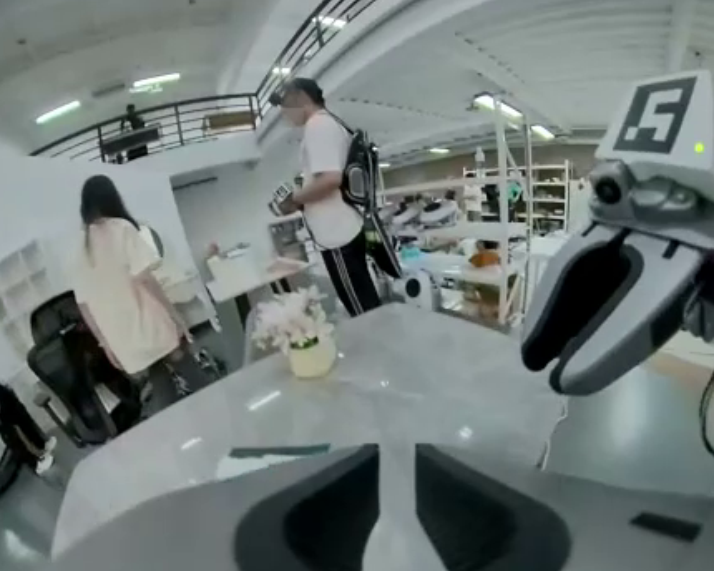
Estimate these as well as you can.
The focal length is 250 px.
Depth estimate for the point at (x=264, y=440), please. A rough figure will do. Write numbers in words.
Answer: Forty-one centimetres
What's the distance from my viewpoint to the table near (x=417, y=364)? A rough figure will do. Write numbers in words.
Answer: Fifty-three centimetres
How far does the camera sit from the point at (x=259, y=390)? A rough figure will do. Write numbers in words.
Answer: Fifty-six centimetres
What's the straight distance from the point at (x=379, y=429) over to the table near (x=417, y=364)? A rough figure will do. Write numbers in words.
Answer: Nineteen centimetres
i need the depth for the point at (x=379, y=429)
A rough figure will do. Write numbers in words.
Answer: Thirty-nine centimetres
Tell me if the point at (x=402, y=254) is nearer to the camera than 140 centimetres.
Answer: No
closest to cam between the point at (x=269, y=271) and the point at (x=596, y=404)?
Answer: The point at (x=596, y=404)
What's the length of the vector from the point at (x=510, y=291) to the point at (x=264, y=440)? A rough figure will do. Write numbers in words.
Answer: Two hundred twenty-one centimetres
